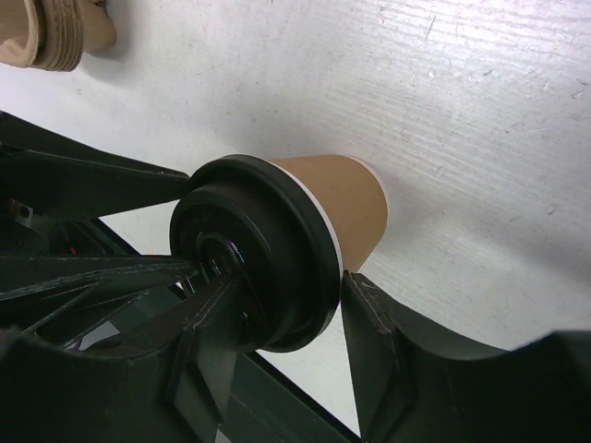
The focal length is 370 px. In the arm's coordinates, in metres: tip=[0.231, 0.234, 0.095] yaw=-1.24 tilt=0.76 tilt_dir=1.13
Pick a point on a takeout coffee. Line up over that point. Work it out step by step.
Takeout coffee: at (343, 201)
Where the gripper would land: (286, 265)
Offset right in the image ~ 0.008 m
Offset up in the image ~ 0.021 m
Image right, in the arm's axes = (cos(yaw), sin(yaw)) = (cos(-1.24), sin(-1.24)) = (0.325, -0.946)
Image up, in the arm's axes = (-sin(yaw), cos(yaw)) = (0.946, 0.325)
Move = offset right * image right + offset up * image up = 0.008 * (0.325, -0.946) + 0.021 * (0.946, 0.325) = (0.022, -0.001) m
Target = tip + move = (0.231, 0.234) + (0.022, -0.001) = (0.253, 0.233) m
Length of the move = sqrt(0.022**2 + (-0.001)**2) = 0.022 m
Already lined up (within 0.02 m)? 0.022 >= 0.02, so no
